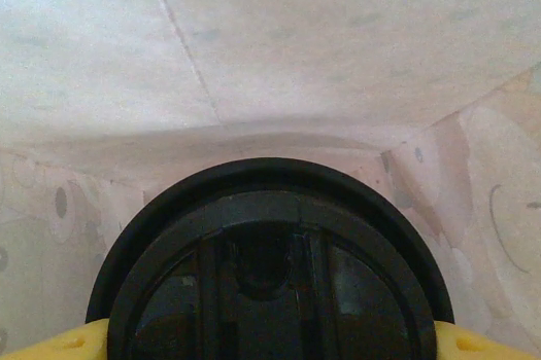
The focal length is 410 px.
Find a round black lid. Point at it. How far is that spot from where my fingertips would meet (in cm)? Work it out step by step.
Where the fingertips would meet: pixel (268, 346), depth ≈ 9.3 cm
Round black lid: pixel (265, 294), depth ≈ 8.3 cm
Ahead = object depth − fingertip depth = 8.3 − 9.3 = -1.0 cm
Right of the fingertips ≈ -0.1 cm
Down from the fingertips ≈ -1.5 cm
Total distance = √(ahead² + right² + down²) = √((-1.0)² + (-0.1)² + (-1.5)²) = 1.8 cm
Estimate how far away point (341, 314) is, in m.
0.083
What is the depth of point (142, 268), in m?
0.080
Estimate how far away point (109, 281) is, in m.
0.092
